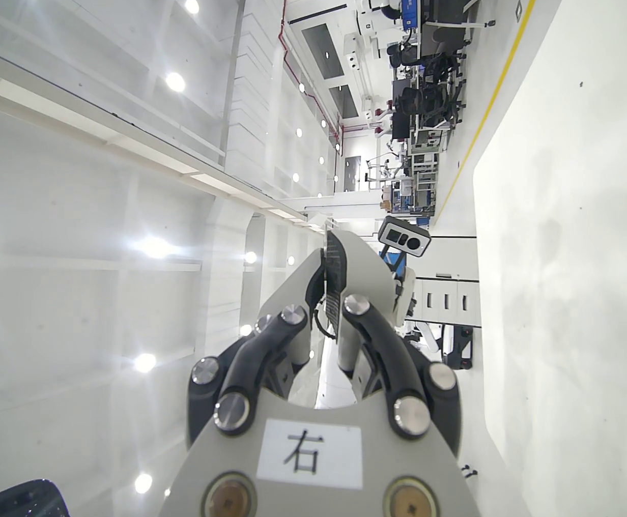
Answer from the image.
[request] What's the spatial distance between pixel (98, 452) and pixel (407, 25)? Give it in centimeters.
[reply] ~605.5 cm.
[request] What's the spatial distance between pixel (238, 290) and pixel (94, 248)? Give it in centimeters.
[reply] ~218.3 cm.
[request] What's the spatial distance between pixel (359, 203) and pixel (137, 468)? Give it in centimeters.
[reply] ~581.1 cm.
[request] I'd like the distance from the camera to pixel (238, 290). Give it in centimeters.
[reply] ~436.1 cm.
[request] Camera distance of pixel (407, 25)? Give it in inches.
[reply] ~88.3 in.
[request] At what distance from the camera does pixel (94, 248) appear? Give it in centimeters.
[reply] ~278.0 cm.
